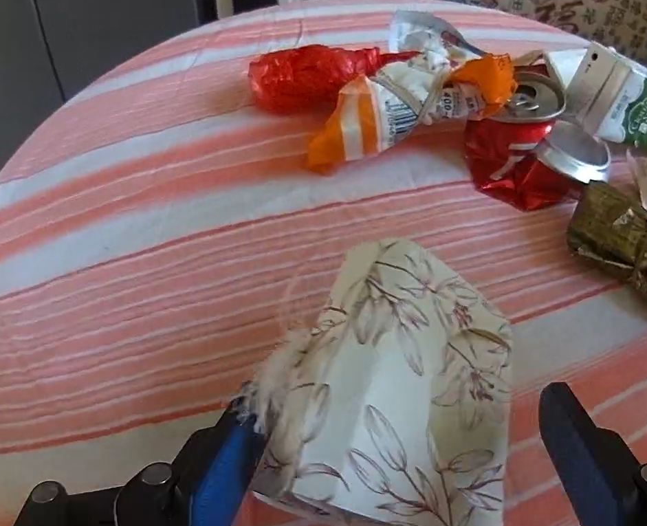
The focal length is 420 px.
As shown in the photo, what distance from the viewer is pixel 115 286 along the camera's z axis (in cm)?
15.6

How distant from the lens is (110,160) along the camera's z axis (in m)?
0.211

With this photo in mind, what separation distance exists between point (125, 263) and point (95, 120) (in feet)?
0.471

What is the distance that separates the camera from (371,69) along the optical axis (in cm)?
19.3

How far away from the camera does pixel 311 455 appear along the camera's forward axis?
86mm

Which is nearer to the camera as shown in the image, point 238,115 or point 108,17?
point 238,115

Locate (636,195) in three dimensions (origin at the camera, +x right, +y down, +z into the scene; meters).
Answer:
(0.162, -0.037, 0.173)

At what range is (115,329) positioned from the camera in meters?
0.143

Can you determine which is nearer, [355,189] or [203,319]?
[203,319]

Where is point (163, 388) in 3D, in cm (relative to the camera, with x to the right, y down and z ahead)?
(-5.5, 4.1, 12.9)

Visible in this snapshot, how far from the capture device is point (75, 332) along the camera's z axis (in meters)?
0.143

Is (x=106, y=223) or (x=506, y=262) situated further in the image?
(x=106, y=223)

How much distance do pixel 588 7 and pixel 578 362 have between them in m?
0.881

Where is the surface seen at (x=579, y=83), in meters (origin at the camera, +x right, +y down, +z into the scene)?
(0.129, -0.096, 0.174)

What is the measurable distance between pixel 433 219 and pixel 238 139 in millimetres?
111

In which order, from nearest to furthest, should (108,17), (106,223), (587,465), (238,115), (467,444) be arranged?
(587,465), (467,444), (106,223), (238,115), (108,17)

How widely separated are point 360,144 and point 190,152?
0.306 feet

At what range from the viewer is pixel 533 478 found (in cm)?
10.1

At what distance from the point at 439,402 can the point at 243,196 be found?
0.124 meters

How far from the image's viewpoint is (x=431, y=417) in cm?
9.6

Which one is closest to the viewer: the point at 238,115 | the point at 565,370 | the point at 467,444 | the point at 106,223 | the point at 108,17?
the point at 467,444

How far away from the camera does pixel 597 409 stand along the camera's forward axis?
11.1cm

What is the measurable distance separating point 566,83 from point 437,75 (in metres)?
0.112
